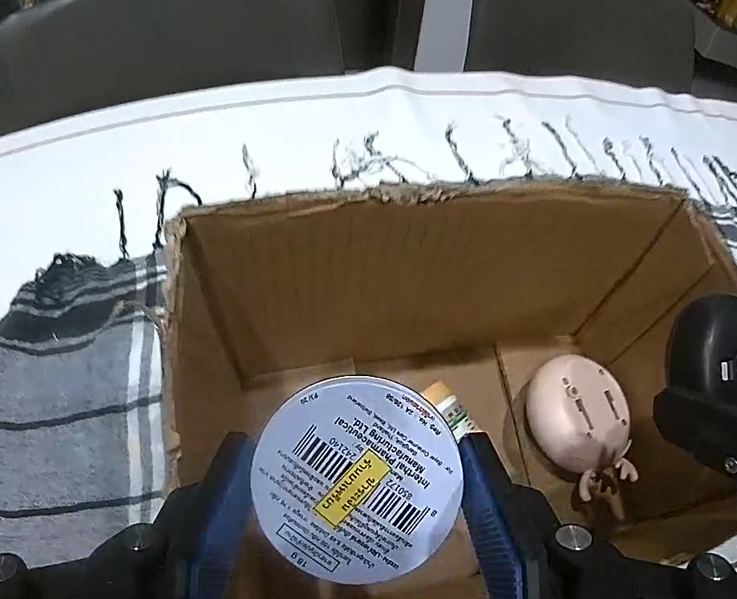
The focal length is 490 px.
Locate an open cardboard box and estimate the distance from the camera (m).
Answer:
(618, 248), 0.228 m

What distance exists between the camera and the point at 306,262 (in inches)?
7.73

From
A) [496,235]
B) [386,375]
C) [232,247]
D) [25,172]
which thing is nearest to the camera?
[232,247]

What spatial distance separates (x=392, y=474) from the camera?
100 mm

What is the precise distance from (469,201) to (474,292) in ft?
0.231

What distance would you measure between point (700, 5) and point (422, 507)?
2.803 meters

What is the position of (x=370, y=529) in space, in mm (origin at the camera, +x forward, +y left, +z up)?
(98, -1, -50)

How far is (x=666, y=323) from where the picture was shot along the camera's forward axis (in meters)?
0.229

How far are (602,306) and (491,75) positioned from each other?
313 millimetres

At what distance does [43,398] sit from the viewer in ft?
0.871

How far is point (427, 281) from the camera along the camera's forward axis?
0.742 feet

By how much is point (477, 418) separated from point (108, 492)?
0.225m

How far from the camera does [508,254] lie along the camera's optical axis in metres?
0.218

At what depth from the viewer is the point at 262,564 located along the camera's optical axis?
0.224 metres

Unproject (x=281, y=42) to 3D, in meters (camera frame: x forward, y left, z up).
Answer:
(0.429, 0.083, 0.252)

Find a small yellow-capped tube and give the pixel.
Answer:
[450, 405]

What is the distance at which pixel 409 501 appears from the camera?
0.327 feet

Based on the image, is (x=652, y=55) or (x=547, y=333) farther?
(x=652, y=55)

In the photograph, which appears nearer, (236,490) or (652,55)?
(236,490)

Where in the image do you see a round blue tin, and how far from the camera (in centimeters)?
(358, 485), 10.0 centimeters
